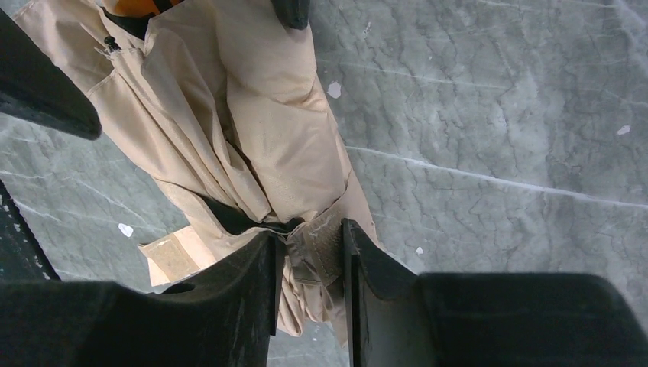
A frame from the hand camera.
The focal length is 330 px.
- is pixel column 336, row 243 further away than 20 centimetres from cam
True or false?
- false
- What's the depth to pixel column 623, row 96?
- 14.2 centimetres
- Please determine how far apart pixel column 336, row 243 and pixel column 523, row 123 are.
- 10.3 centimetres
- depth of pixel column 153, row 248
- 20.4 centimetres
- From pixel column 477, row 248, how far is pixel column 623, row 96?
- 9.4 centimetres
- What's the distance from my viewpoint to pixel column 523, row 123?
- 15.2 centimetres
- How far off is pixel column 477, row 248 from whoever took this picture?
- 17.8 centimetres
